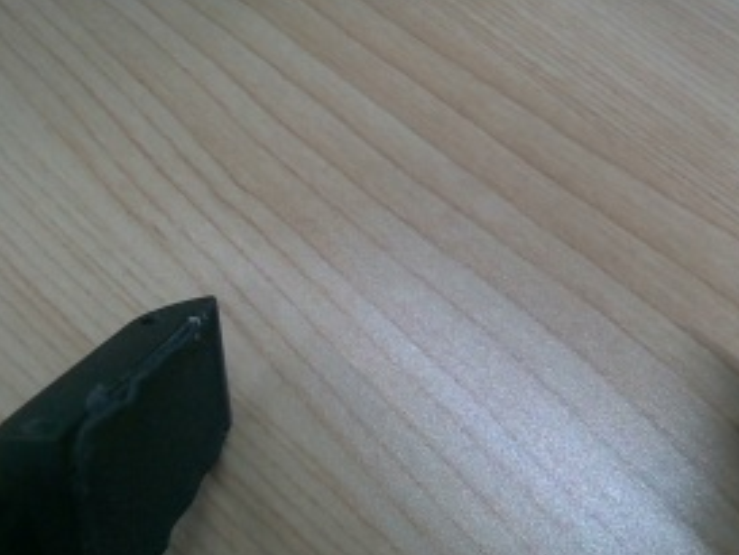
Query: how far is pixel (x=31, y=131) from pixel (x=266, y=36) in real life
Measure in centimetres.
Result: 5.7 centimetres
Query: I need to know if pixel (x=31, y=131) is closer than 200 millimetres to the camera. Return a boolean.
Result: true
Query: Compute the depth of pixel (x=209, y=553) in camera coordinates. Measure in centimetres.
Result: 9.3 centimetres
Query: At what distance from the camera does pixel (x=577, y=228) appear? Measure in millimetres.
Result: 113 millimetres
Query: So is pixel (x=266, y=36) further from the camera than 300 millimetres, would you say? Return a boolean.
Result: false
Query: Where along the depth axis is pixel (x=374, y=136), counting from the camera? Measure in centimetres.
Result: 12.9 centimetres
